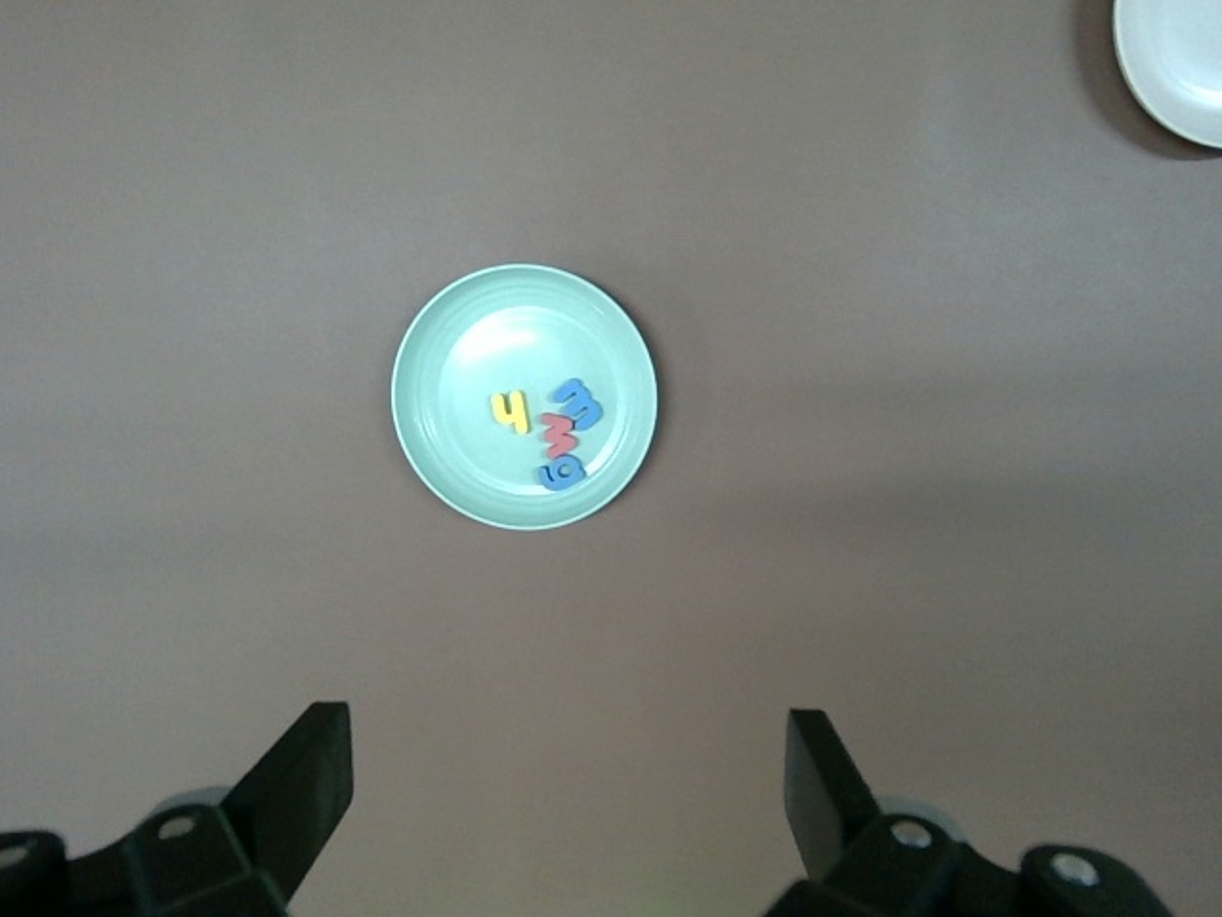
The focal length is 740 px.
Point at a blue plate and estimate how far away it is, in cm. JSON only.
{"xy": [524, 383], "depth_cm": 57.1}
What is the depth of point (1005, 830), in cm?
64.0
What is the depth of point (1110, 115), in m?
0.528
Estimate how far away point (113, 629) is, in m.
0.625
